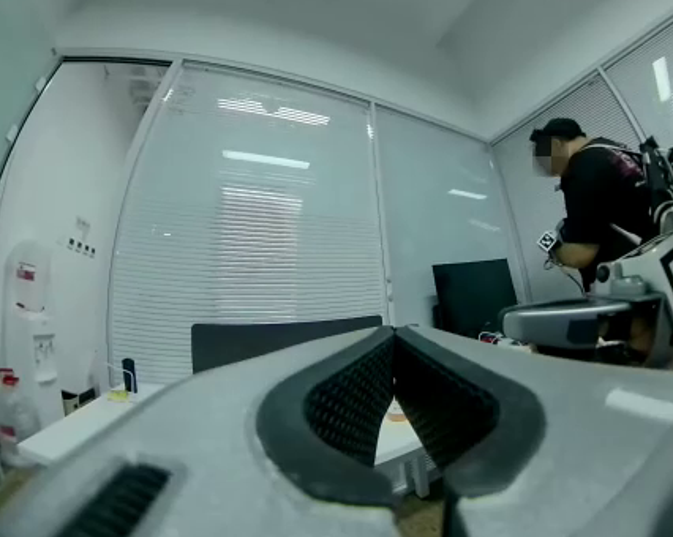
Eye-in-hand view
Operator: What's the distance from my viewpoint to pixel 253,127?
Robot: 112.0 centimeters
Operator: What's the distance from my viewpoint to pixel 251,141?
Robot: 111.3 centimeters
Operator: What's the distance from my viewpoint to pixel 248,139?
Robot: 110.7 centimeters
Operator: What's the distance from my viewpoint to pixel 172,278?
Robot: 95.1 centimeters
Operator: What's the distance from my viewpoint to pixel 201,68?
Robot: 104.8 centimeters
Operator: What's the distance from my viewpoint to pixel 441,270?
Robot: 116.5 centimeters
